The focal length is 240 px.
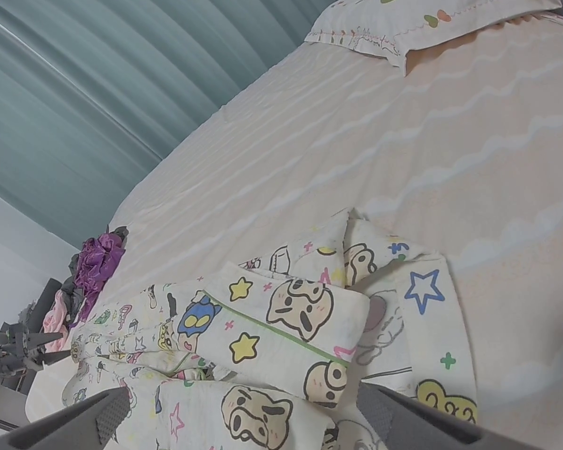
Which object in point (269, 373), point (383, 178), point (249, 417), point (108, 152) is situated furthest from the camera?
point (108, 152)

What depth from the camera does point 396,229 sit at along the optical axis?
182 mm

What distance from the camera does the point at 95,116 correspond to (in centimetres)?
131.4

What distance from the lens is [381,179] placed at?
224 millimetres

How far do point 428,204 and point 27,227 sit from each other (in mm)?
3055

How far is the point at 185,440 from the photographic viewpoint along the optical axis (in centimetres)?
11.0

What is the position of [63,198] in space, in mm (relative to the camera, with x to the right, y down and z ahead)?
(-1897, -325, 1649)

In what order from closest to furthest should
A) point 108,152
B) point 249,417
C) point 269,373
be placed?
point 249,417 < point 269,373 < point 108,152

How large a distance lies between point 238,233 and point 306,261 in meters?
0.155

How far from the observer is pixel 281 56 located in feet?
4.266

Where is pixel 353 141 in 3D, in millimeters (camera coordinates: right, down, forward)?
(87, -100, 289)

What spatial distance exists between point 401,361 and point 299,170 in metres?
0.250

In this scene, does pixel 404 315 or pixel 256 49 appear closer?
pixel 404 315

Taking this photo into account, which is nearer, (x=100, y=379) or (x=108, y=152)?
(x=100, y=379)

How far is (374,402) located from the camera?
72 millimetres

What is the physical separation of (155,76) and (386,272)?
165.4 cm

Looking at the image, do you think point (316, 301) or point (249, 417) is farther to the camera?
point (316, 301)

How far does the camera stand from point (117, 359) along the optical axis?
27.2 cm

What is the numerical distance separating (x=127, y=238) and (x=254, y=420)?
80.3 cm

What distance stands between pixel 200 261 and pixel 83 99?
1.742 meters

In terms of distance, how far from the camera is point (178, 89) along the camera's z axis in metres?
1.336

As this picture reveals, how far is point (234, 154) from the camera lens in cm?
52.2

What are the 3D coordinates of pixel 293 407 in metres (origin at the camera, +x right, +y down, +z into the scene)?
(0.010, 0.099, 0.111)
